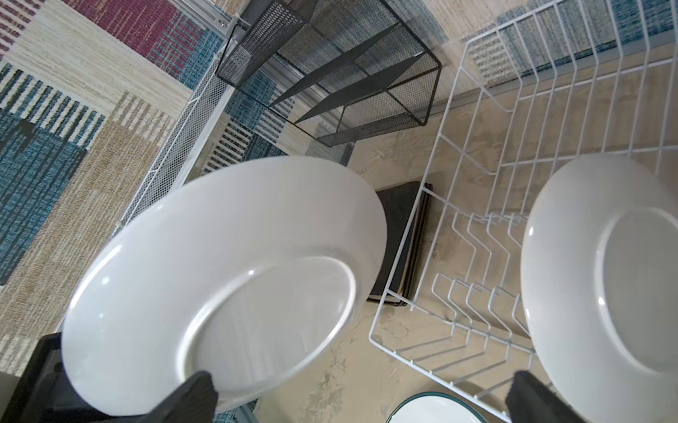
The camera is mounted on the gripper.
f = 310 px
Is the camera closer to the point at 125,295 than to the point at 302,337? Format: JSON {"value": true}
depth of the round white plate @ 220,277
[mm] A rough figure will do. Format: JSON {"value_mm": 153}
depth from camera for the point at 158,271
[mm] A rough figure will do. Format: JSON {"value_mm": 143}
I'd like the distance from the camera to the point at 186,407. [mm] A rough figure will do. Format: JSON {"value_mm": 83}
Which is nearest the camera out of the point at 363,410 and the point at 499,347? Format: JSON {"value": "point at 499,347"}
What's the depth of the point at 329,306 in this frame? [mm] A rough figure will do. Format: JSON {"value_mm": 195}
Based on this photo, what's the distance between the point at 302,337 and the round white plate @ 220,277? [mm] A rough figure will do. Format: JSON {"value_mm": 72}
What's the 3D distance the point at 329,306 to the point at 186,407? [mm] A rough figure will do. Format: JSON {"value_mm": 117}
